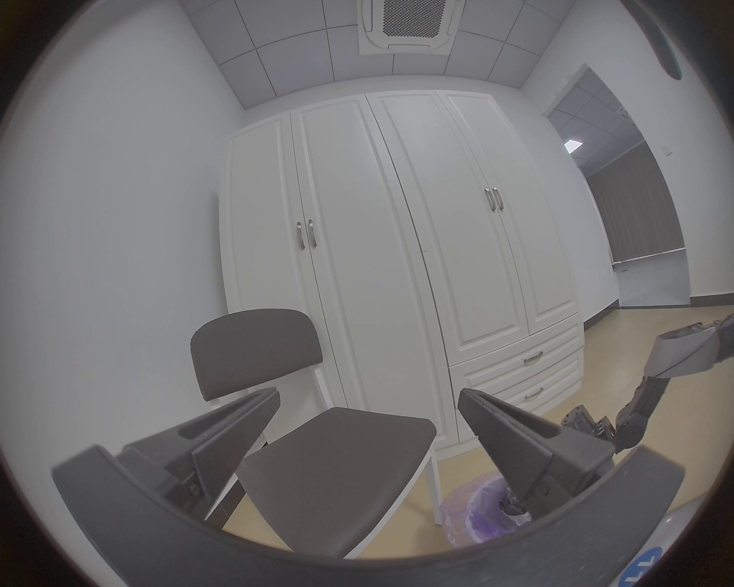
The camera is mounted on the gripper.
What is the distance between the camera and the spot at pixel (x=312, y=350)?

Somewhere near 62.7cm.

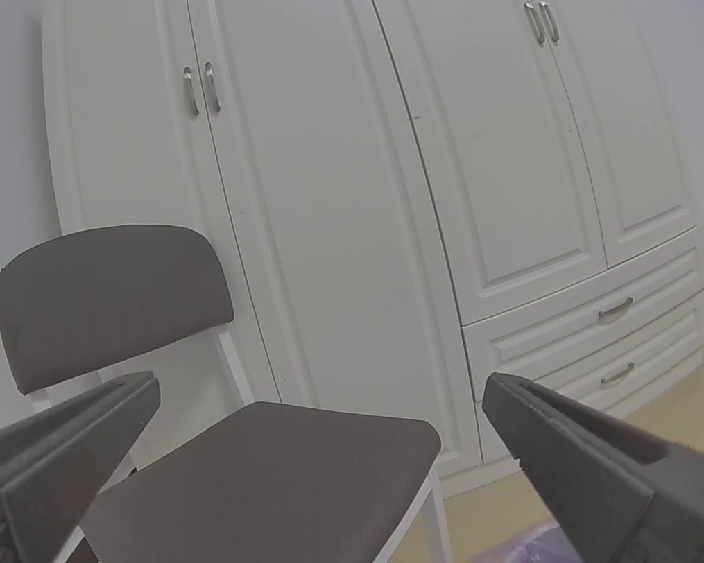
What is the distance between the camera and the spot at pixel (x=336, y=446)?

Somewhere near 48.0cm.

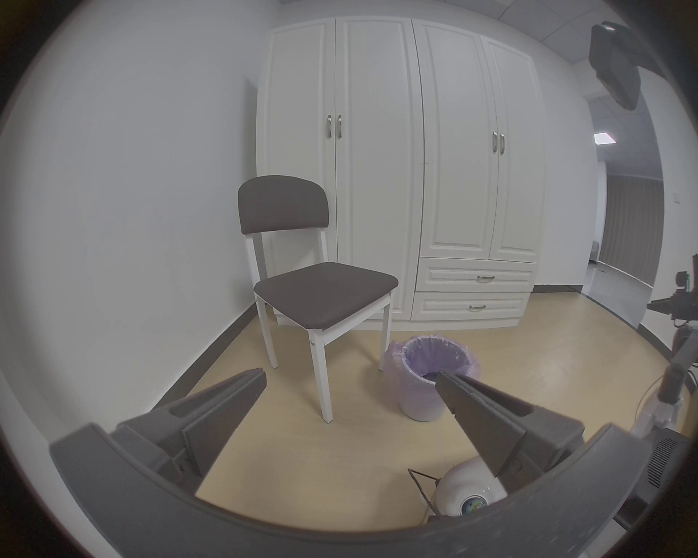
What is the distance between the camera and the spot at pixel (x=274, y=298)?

Somewhere near 50.7cm.

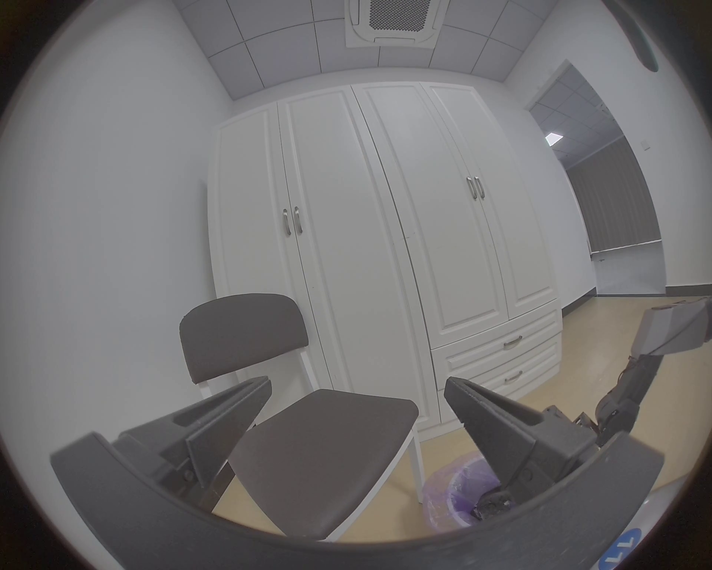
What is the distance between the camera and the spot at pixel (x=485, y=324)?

Somewhere near 70.1cm.

